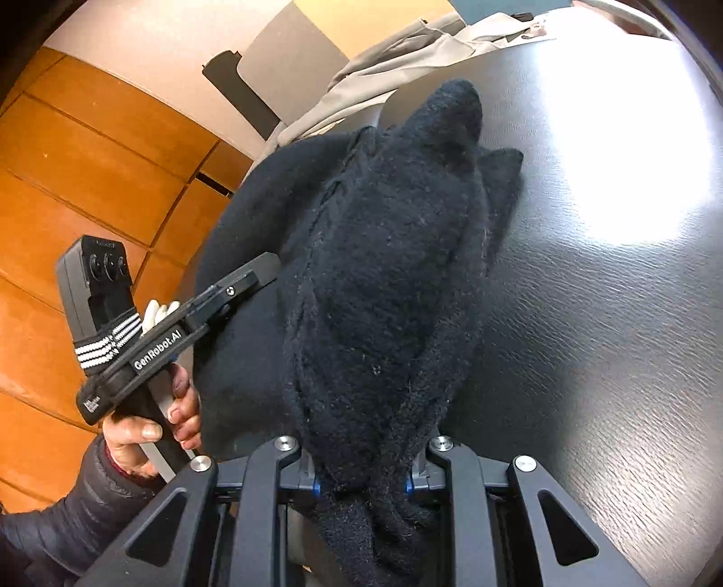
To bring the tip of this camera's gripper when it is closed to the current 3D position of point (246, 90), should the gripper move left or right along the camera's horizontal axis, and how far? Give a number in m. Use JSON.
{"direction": "left", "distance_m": 0.440}

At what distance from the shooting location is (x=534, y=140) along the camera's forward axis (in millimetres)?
137

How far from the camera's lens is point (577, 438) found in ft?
0.26

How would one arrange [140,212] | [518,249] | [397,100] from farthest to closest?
1. [140,212]
2. [397,100]
3. [518,249]

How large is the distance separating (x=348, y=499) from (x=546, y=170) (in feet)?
0.65

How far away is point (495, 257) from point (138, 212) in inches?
50.87

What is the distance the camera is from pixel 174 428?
0.15m

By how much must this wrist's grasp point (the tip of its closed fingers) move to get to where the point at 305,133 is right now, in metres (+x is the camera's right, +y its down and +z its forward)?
(-0.163, -0.571, 0.541)

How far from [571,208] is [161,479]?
317 mm

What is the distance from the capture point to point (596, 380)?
0.272ft

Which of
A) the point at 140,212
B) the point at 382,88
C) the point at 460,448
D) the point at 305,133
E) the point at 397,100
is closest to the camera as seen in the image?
the point at 460,448

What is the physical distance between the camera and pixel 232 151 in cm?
121.1

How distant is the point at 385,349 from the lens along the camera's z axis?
8.5cm

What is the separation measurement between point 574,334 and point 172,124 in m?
1.67

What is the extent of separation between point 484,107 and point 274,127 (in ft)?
3.28

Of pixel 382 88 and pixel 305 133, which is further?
pixel 305 133

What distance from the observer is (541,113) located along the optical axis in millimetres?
137

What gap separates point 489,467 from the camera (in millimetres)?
70

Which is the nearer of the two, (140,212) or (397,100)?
(397,100)

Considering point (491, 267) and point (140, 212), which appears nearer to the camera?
point (491, 267)

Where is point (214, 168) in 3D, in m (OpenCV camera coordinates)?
(-0.748, -0.759, 1.124)

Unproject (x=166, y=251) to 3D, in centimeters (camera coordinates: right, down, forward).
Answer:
(-81.8, -27.5, 93.6)

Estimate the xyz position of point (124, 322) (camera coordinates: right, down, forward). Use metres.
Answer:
(-0.187, 0.004, 0.160)

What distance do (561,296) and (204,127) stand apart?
1.63 metres

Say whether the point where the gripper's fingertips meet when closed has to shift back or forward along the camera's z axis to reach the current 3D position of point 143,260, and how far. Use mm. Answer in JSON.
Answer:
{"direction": "forward", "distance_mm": 726}

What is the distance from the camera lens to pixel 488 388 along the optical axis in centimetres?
11.6

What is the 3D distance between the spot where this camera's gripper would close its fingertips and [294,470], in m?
0.06
